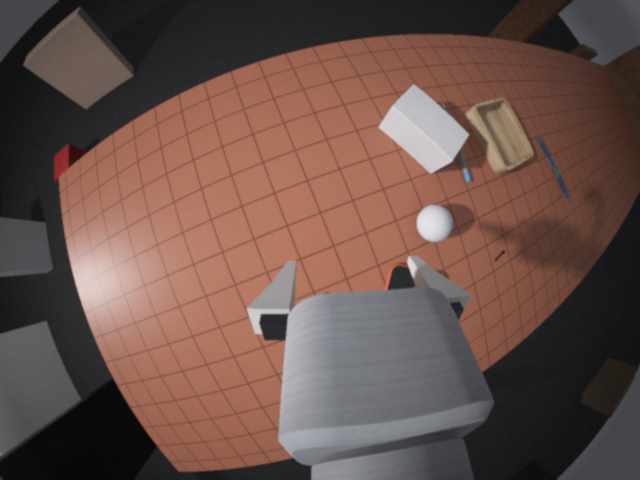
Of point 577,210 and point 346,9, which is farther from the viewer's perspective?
point 346,9

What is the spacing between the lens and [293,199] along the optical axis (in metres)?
0.282

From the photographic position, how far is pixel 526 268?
305 millimetres

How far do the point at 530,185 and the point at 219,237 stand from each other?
1.547 ft

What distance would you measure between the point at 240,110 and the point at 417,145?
0.220 m

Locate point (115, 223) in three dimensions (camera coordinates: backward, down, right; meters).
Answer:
(-0.263, -0.022, -0.275)

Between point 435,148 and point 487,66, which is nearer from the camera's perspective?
point 435,148

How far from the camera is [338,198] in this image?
0.936 feet

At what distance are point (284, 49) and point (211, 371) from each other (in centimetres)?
141.8

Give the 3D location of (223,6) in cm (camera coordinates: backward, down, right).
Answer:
(-105.1, -150.0, -62.0)

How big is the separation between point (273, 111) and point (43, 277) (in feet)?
6.158

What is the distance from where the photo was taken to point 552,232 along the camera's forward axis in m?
0.312

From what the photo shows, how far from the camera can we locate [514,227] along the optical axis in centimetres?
30.4

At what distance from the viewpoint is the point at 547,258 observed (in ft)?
1.016

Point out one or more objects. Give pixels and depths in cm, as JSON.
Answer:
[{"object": "pencil", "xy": [553, 167], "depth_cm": 31.2}, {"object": "ball", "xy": [434, 223], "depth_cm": 25.2}, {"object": "box", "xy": [424, 130], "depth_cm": 24.0}, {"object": "tray", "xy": [501, 134], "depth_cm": 30.5}, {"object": "pen", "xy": [461, 157], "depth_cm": 29.3}]

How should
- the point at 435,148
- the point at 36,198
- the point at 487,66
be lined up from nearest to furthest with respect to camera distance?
1. the point at 435,148
2. the point at 487,66
3. the point at 36,198

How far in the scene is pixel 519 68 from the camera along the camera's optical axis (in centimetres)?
32.3

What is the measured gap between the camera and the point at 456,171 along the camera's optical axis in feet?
0.979
